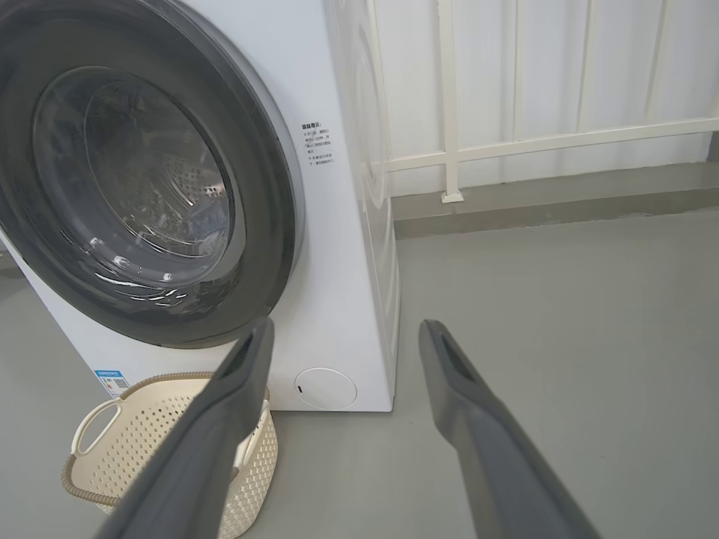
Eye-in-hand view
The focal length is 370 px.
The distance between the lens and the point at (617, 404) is 57.7 cm.
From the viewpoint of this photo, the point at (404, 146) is 114.3 cm away.
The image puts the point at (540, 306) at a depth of 82.1 cm.
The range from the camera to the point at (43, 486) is 59.6 cm.
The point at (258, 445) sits 47.4 cm from the camera.
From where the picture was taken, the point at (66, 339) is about 98.7 cm away.
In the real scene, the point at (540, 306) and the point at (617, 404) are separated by 27.4 cm, point to point.
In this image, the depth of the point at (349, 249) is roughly 46.1 cm.
